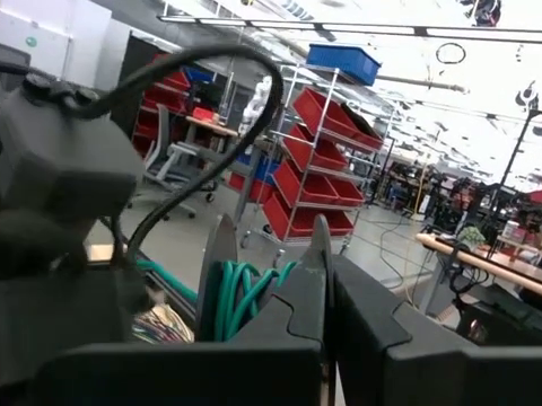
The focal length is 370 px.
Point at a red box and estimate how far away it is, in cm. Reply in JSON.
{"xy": [318, 193], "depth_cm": 328.1}
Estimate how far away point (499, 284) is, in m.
2.30
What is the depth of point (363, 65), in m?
3.00
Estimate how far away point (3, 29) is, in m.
3.42
